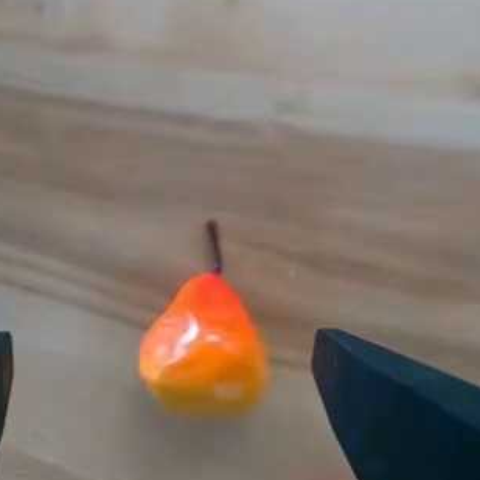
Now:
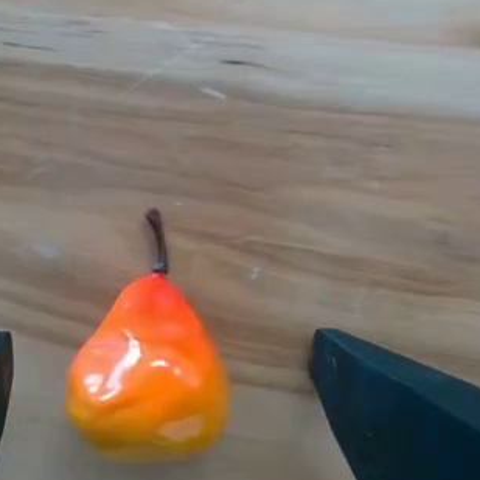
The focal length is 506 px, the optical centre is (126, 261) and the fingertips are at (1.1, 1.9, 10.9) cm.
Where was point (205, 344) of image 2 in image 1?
[250, 324]
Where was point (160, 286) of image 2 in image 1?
[214, 281]
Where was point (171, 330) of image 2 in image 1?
[221, 315]
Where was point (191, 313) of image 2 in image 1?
[238, 303]
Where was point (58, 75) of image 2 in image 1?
[140, 115]
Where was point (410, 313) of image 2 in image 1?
[420, 311]
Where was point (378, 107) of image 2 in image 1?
[400, 145]
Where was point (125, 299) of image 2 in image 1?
[186, 290]
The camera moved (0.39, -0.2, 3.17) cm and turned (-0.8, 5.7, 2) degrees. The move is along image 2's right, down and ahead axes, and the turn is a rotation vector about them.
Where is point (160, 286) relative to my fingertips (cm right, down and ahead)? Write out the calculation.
In image 1: (214, 281)
Lens distortion: small, but the shift is too small to rely on once the turn is undone
Depth by eye ≈ 10.7 cm
Right of the camera = (x - centre x) × depth / focal length = (160 - 126) × 10.7 / 506 = 0.7 cm
Down from the camera = (y - centre y) × depth / focal length = (286 - 261) × 10.7 / 506 = 0.5 cm
From the fingertips = (right, down, depth) - fingertips = (0.7, 0.5, 10.7) - (1.1, 1.9, 10.9) = (-0.4, -1.4, -0.2) cm
If I closed now, would that point be between the fingertips? maybe
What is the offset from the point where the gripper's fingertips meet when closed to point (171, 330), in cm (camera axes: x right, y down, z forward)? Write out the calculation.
In image 1: (221, 315)
Lens distortion: small
Without the rotation = (221, 315) rotated by (0.8, -5.7, -2) degrees = (171, 305)
Shift in y = 305 - 330 = -25 px
Pixels from centre = 305 - 261 = 44 px
Depth = (focal length × move down - pixels from centre × move ahead) / shift = (506 × (-0.2) - 44 × 3.17) / (-25) = (-101.2 - 139.48) / (-25) = -240.68 / (-25) = 9.6 cm
Right of the camera = (x - centre x) × depth / focal length = (171 - 126) × 9.6 / 506 = 0.9 cm
Down from the camera = (y - centre y) × depth / focal length = (330 - 261) × 9.6 / 506 = 1.3 cm
From the fingertips = (right, down, depth) - fingertips = (0.9, 1.3, 9.6) - (1.1, 1.9, 10.9) = (-0.2, -0.6, -1.3) cm
If I closed now, would that point be between the fingertips? yes
